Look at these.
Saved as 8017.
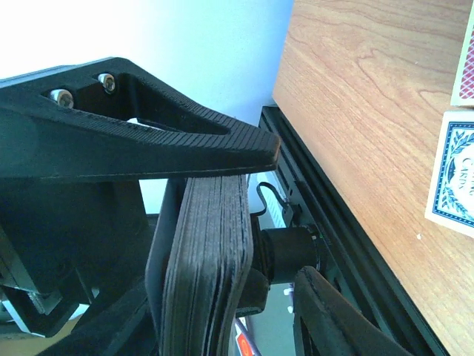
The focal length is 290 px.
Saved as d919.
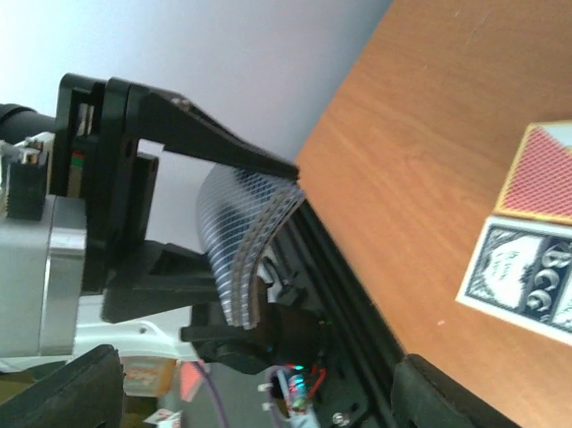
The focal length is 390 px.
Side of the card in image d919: right.
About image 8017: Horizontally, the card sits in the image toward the right.
